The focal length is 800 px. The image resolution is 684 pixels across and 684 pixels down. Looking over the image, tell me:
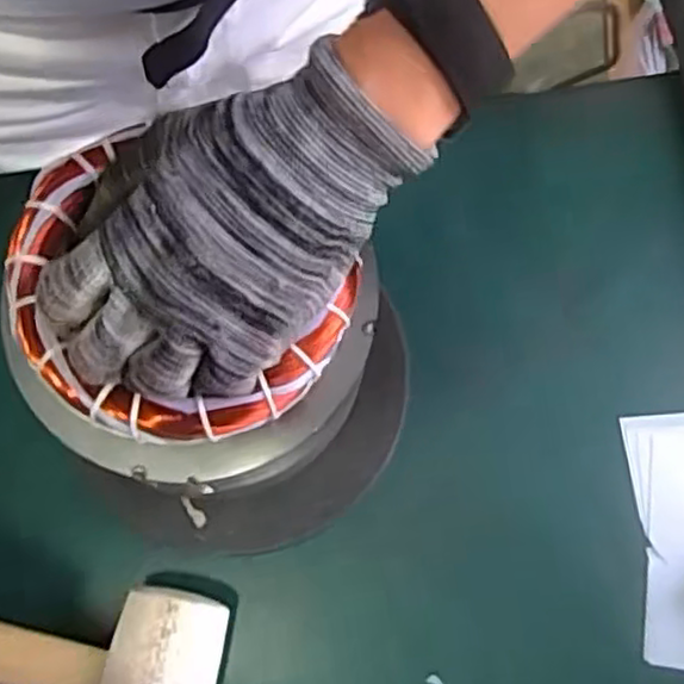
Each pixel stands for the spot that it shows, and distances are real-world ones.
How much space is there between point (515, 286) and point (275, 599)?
0.761 ft

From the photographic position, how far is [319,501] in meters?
0.442

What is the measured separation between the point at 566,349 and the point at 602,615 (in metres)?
0.148

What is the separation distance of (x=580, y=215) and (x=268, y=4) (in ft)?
0.781

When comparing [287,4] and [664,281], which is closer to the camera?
[287,4]

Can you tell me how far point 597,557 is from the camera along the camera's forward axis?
0.465 meters

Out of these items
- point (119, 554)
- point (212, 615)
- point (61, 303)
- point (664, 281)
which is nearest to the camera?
point (61, 303)

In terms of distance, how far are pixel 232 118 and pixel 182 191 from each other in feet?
0.109

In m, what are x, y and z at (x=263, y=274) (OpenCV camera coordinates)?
(-0.027, -0.024, 0.274)

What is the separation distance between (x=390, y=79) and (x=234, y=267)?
0.084 meters

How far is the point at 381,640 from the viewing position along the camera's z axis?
1.479ft

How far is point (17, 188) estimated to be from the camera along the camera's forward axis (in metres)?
0.517

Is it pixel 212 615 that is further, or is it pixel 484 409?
pixel 484 409

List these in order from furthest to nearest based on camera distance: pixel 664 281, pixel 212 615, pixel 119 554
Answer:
pixel 664 281, pixel 119 554, pixel 212 615

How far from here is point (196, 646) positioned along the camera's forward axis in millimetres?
402

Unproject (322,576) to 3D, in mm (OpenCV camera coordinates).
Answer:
(-12, 128, 459)

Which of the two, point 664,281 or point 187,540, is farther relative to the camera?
point 664,281

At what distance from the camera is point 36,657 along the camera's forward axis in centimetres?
41.8

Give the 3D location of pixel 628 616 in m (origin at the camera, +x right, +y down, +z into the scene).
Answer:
(0.155, 0.147, 0.456)

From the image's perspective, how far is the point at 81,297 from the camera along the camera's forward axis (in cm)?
26.4

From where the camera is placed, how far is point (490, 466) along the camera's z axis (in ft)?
1.572

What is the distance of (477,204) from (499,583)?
0.742 ft

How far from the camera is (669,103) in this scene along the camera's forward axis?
53.1 cm
